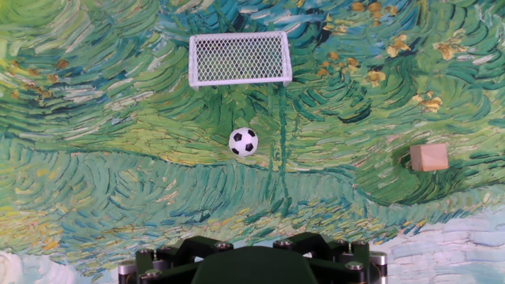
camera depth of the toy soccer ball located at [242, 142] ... 41.2cm
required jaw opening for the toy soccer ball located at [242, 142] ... 3.3cm
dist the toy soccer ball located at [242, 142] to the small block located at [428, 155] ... 21.9cm
